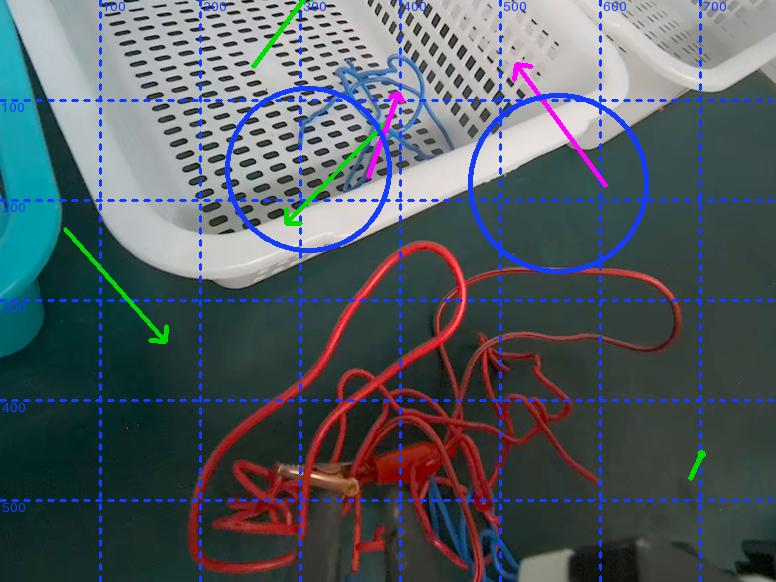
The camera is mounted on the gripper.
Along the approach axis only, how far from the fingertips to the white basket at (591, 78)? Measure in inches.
Approx. 7.7 inches.
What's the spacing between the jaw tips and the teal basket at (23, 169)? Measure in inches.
It measures 5.4 inches.
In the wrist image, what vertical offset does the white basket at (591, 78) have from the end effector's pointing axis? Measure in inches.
Roughly 2.4 inches up.
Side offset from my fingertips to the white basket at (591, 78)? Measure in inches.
My estimate is 5.0 inches to the right.
